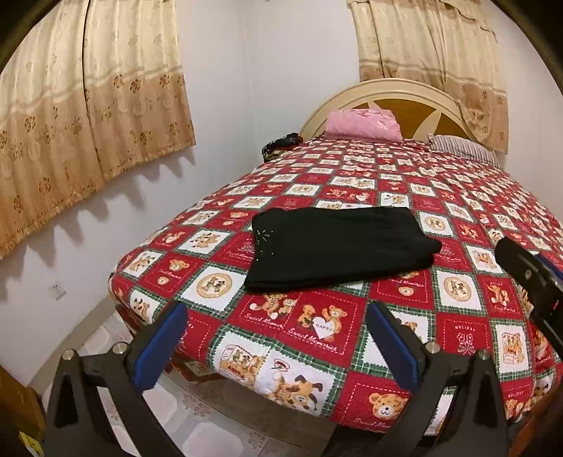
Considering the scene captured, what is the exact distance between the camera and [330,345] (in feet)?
0.682

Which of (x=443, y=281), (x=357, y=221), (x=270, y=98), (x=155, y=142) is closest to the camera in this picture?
(x=443, y=281)

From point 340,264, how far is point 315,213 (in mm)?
118

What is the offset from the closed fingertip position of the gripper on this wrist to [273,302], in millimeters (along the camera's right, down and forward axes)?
(-2, 46, 140)

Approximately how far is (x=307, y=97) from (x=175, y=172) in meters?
1.349

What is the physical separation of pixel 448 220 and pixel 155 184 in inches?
56.77

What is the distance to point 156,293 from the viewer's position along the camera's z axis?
299 mm

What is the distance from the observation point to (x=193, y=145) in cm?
129.6

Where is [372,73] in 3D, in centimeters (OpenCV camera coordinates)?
(82.0, -140.7, 128.0)

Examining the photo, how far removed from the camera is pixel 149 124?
966mm

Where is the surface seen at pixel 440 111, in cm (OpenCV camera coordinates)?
(136.8, -106.6, 115.1)

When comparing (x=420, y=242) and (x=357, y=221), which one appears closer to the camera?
(x=420, y=242)

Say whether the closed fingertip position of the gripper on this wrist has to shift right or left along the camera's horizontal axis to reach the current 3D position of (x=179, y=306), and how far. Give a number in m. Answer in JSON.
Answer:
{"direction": "left", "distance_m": 0.049}

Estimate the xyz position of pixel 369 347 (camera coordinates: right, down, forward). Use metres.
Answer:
(0.101, 0.115, 0.195)

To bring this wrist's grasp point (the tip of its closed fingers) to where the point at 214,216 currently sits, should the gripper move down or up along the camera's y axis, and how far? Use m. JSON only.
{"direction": "up", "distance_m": 0.091}

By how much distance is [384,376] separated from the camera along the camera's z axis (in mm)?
163

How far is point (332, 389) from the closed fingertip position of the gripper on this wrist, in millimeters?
127

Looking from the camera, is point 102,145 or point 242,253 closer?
point 242,253

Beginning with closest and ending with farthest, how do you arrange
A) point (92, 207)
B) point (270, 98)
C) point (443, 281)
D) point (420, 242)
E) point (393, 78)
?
point (443, 281) < point (420, 242) < point (92, 207) < point (393, 78) < point (270, 98)

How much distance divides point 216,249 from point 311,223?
0.172m

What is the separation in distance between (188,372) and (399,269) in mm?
651

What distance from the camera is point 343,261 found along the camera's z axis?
284mm

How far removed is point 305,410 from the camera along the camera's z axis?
164mm

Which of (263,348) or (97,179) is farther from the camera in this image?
(97,179)

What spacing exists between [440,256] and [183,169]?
1.520 m

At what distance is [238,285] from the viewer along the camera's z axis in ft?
0.990

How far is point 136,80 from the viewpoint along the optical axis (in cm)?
77.6
